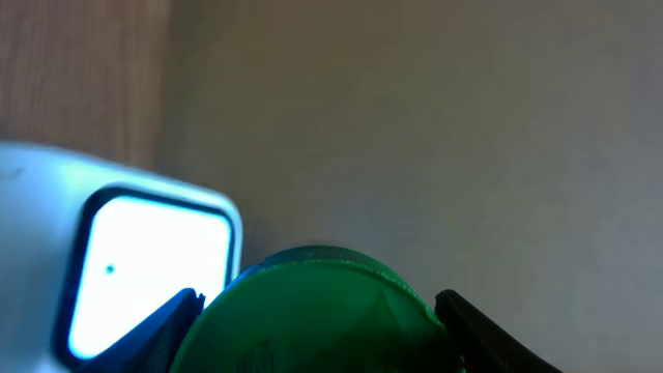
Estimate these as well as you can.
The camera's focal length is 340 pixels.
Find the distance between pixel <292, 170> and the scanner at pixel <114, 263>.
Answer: 0.143m
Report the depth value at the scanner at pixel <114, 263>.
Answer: 0.141m
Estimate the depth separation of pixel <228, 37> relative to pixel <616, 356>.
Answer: 0.095m
